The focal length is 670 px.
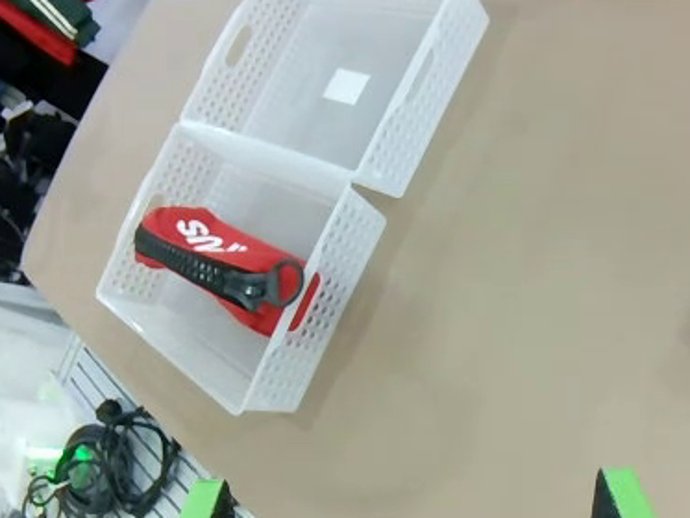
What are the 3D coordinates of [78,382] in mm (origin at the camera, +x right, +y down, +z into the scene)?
(-458, 203, 1076)

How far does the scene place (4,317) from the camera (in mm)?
2114

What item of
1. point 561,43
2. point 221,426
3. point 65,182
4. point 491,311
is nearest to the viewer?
point 491,311

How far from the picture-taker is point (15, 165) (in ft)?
10.812

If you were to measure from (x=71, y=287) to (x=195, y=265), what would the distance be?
0.430 meters

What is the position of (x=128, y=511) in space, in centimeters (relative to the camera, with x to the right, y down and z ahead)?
(-31.6, 35.4, 88.2)

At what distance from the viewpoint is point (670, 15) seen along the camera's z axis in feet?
1.587

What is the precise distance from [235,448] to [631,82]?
0.482 meters

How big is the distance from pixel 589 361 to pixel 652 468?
0.088 m

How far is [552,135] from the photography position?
1.700ft

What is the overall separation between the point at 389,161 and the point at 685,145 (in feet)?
0.788

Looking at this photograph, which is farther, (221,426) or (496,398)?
(221,426)

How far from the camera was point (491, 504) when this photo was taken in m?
0.453

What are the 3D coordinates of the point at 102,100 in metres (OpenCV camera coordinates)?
(-0.398, -0.260, 1.034)

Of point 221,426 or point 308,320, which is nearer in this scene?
point 308,320

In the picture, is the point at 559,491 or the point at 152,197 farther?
the point at 152,197

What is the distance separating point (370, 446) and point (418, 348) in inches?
3.51

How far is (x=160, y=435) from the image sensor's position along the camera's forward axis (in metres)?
0.898

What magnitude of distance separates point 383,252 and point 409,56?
20.4 cm

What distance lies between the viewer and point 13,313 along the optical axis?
2192 millimetres

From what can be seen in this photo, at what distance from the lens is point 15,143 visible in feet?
10.592

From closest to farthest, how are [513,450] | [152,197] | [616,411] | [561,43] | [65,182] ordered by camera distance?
[616,411], [513,450], [561,43], [152,197], [65,182]

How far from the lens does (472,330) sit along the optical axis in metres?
0.509
